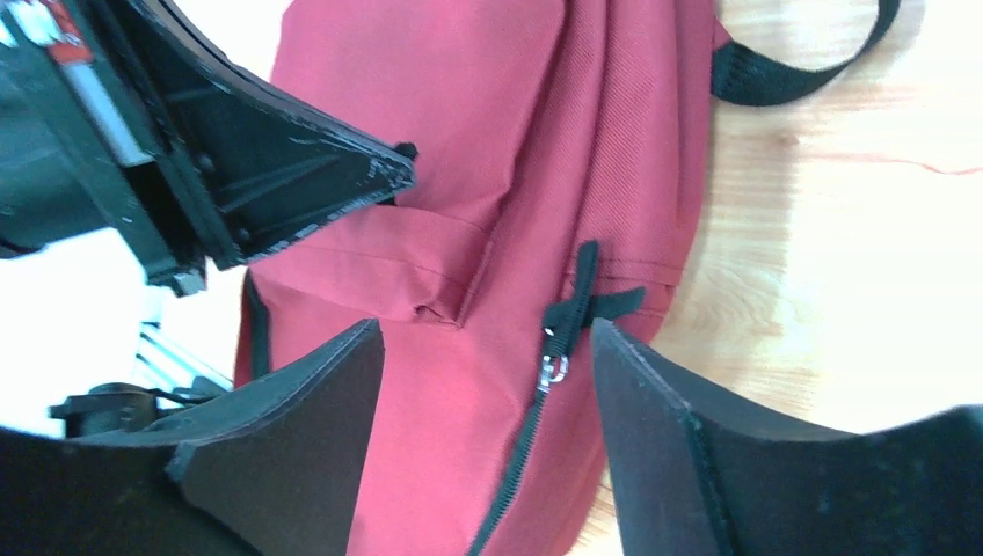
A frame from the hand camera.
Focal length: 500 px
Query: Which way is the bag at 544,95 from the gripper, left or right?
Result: right
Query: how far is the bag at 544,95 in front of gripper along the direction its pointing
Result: around 4.5 in
